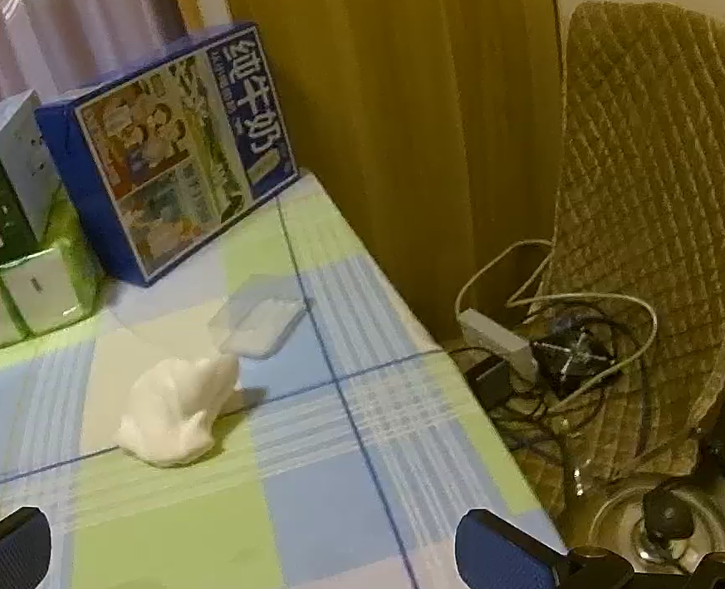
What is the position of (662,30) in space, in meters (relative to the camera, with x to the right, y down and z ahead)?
(0.379, -0.328, 0.654)

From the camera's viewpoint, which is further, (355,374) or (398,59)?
(398,59)

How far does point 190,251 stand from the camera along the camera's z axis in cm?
71.7

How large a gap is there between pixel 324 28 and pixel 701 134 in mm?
506

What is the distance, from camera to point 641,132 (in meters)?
0.748

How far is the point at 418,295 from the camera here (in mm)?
1074

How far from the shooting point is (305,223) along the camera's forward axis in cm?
73.8

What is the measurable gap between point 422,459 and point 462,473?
0.032 metres

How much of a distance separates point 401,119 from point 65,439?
2.155ft

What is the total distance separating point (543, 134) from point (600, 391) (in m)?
0.434

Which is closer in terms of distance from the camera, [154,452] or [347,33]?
[154,452]

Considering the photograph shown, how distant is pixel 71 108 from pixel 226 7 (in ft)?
1.012

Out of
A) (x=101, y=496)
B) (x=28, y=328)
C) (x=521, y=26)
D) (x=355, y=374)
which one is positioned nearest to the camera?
(x=101, y=496)

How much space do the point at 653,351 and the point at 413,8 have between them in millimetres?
586

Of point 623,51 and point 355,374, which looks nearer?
point 355,374

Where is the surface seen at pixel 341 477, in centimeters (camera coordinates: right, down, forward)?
(-1.3, 12.6, 42.0)

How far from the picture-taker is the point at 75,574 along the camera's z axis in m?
0.369

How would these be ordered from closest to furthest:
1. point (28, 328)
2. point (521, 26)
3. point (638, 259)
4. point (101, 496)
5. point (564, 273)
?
point (101, 496) < point (28, 328) < point (638, 259) < point (521, 26) < point (564, 273)

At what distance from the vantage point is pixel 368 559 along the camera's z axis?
360mm

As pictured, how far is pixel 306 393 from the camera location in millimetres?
497

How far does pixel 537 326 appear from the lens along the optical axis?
1.030 meters

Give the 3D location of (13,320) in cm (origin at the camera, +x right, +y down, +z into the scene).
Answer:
(-38.6, 2.2, 61.6)

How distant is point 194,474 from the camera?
0.440m
